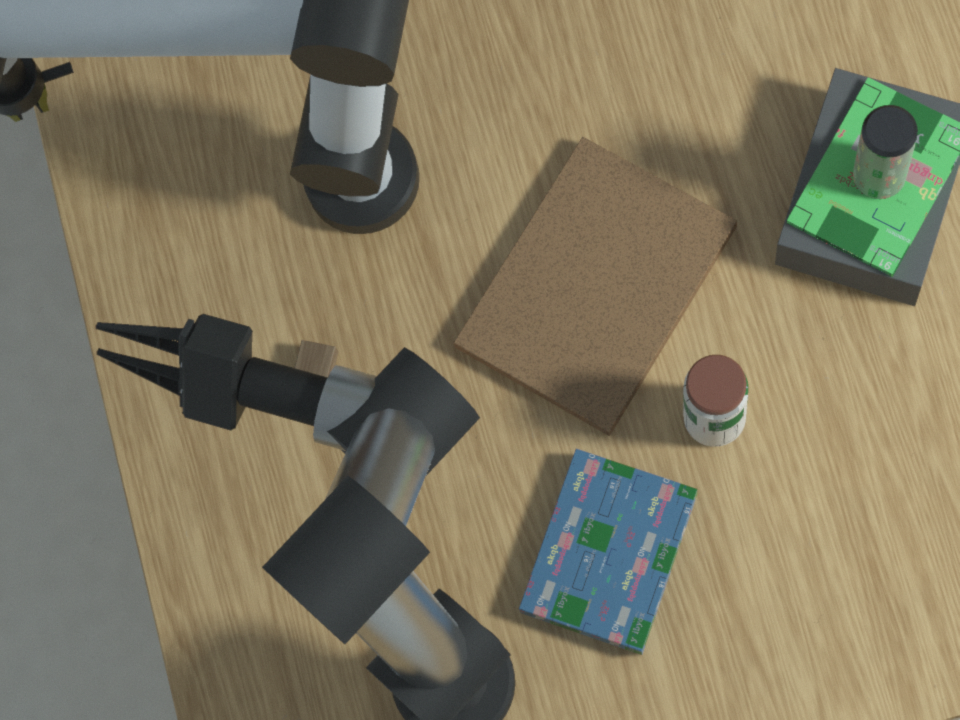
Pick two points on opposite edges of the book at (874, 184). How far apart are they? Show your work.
Real span ≈ 17.4 cm
Endpoints: (839, 249), (920, 103)
Span in pixels = √((920 - 839)² + (249 - 103)²) = 167 px
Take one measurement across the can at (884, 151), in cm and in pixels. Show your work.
Real span ≈ 5.3 cm
Endpoints: (858, 145), (911, 158)
Span in pixels = √((911 - 858)² + (158 - 145)²) = 55 px
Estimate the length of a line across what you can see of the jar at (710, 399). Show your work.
Real span ≈ 6.0 cm
Endpoints: (684, 397), (746, 403)
Span in pixels = √((746 - 684)² + (403 - 397)²) = 62 px
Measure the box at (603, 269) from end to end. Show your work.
Real span ≈ 26.1 cm
Endpoints: (531, 390), (659, 178)
Span in pixels = √((659 - 531)² + (390 - 178)²) = 248 px
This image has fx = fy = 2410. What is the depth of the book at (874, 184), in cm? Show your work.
Distance from the camera = focal length × real span / span in pixels = 2410 × 17.4 / 167 = 251.1 cm
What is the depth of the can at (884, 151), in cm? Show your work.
Distance from the camera = focal length × real span / span in pixels = 2410 × 5.3 / 55 = 232.2 cm
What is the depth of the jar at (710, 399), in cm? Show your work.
Distance from the camera = focal length × real span / span in pixels = 2410 × 6.0 / 62 = 233.2 cm
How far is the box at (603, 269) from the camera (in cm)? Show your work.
Distance from the camera = focal length × real span / span in pixels = 2410 × 26.1 / 248 = 253.6 cm
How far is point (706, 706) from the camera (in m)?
2.381
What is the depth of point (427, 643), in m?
2.092
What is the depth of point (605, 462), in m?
2.423
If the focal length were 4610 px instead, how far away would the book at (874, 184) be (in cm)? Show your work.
Distance from the camera = focal length × real span / span in pixels = 4610 × 17.4 / 167 = 480.3 cm
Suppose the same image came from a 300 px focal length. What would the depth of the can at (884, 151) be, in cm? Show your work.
Distance from the camera = focal length × real span / span in pixels = 300 × 5.3 / 55 = 28.9 cm
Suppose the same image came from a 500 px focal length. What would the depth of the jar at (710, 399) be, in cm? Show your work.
Distance from the camera = focal length × real span / span in pixels = 500 × 6.0 / 62 = 48.4 cm
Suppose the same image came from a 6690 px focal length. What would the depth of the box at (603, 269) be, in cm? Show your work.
Distance from the camera = focal length × real span / span in pixels = 6690 × 26.1 / 248 = 704.1 cm
